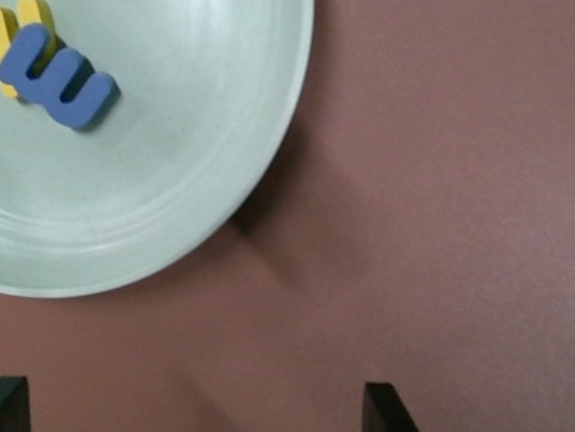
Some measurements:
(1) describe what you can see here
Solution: a pale green plate sits at the upper left on a plain brown surface, with a blue letter-shaped piece and a yellow piece on it. the rest of the surface is mostly empty apart from some soft shadows. two dark gripper tips poke in at the bottom edge.
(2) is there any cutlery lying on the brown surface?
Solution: no, there's no cutlery on it.
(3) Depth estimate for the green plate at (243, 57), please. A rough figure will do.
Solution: That's 193 millimeters.
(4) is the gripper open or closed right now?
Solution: it's open
